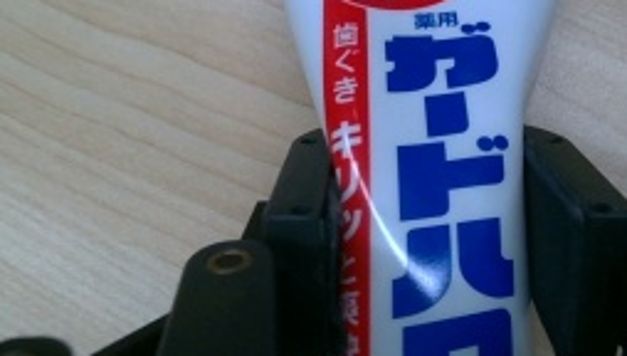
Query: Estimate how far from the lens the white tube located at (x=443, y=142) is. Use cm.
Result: about 8.3 centimeters
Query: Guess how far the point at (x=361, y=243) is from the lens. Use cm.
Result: about 8.2 centimeters
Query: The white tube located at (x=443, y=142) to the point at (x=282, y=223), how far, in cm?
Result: about 2.9 centimeters
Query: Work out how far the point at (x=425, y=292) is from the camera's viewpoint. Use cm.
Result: about 7.9 centimeters
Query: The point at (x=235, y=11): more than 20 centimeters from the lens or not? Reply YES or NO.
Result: NO
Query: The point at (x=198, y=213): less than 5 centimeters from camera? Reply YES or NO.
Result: NO
